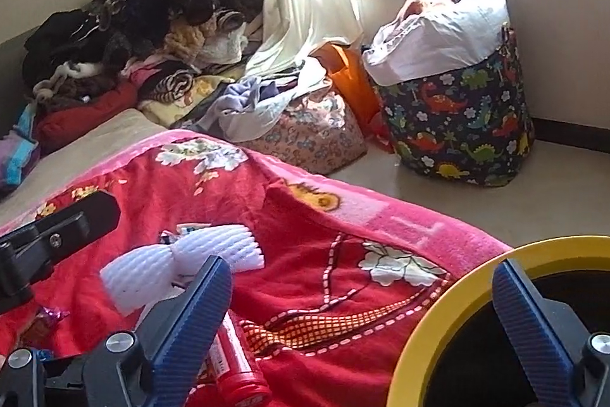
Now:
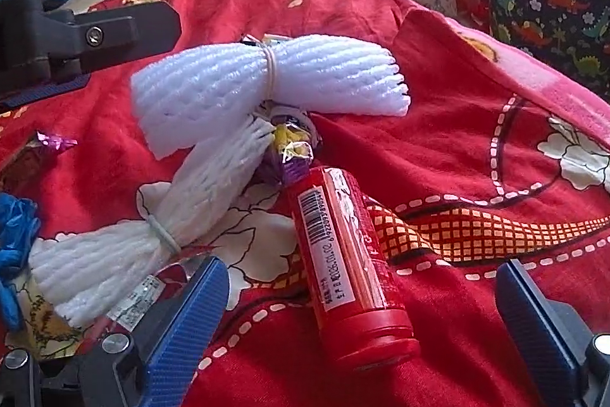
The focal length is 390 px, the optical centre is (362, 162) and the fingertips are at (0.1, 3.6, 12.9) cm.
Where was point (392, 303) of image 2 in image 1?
[254, 370]
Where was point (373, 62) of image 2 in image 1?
[235, 239]
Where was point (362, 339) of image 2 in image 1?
[235, 387]
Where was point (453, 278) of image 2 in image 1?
[292, 356]
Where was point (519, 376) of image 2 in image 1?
[346, 405]
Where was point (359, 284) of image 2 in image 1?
[232, 362]
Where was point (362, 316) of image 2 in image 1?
[233, 376]
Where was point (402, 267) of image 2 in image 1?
[266, 355]
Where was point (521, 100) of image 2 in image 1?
[344, 236]
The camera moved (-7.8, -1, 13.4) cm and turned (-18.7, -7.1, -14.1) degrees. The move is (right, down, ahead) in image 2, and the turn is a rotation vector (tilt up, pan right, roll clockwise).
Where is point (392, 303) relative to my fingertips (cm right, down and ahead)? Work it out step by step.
Match in image 1: (254, 370)
Lens distortion: too large to triangulate
Depth ≈ 13.3 cm
Right of the camera ≈ 1.1 cm
Down from the camera ≈ 5.1 cm
Offset = (right, down, depth) − fingertips = (1.1, 5.1, 13.3) − (0.1, 3.6, 12.9) = (1.0, 1.5, 0.4) cm
If I closed now, would that point be between the fingertips? maybe
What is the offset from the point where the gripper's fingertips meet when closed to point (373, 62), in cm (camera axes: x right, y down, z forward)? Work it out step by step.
Match in image 1: (235, 239)
Lens distortion: too large to triangulate
Depth ≈ 20.8 cm
Right of the camera = (x − centre x) × depth / focal length = (373 − 362) × 20.8 / 390 = 0.6 cm
Down from the camera = (y − centre y) × depth / focal length = (62 − 162) × 20.8 / 390 = -5.3 cm
Offset = (right, down, depth) − fingertips = (0.6, -5.3, 20.8) − (0.1, 3.6, 12.9) = (0.5, -8.9, 7.9) cm
If I closed now, would that point be between the fingertips? no
